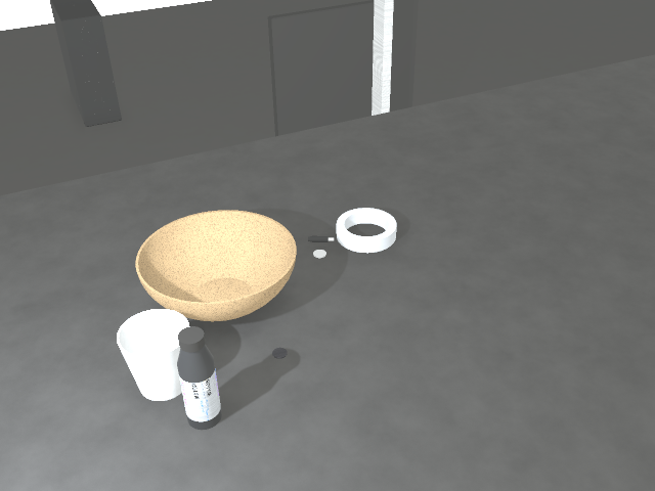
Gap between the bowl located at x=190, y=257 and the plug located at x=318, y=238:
9.9 centimetres
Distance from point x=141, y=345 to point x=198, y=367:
14.9 centimetres
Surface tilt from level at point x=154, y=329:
81 deg
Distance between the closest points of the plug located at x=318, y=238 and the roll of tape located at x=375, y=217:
0.6 centimetres
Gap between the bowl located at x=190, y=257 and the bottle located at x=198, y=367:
9.7 centimetres
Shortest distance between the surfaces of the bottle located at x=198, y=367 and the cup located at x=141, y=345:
1.8 centimetres
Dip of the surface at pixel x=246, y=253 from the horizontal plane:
44 deg
